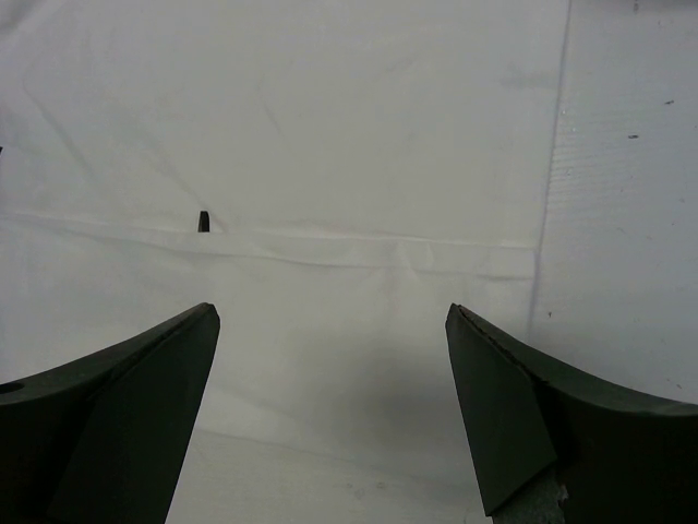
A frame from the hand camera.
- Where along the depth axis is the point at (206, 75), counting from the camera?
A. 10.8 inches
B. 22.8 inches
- A
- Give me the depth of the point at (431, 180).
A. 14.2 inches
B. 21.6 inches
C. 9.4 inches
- C
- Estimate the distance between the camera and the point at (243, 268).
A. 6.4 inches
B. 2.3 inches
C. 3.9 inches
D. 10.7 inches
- D
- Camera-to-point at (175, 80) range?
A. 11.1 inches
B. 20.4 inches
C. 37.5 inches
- A
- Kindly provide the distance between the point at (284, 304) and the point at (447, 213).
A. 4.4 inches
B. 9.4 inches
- A
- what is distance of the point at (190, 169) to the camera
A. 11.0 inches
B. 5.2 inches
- A
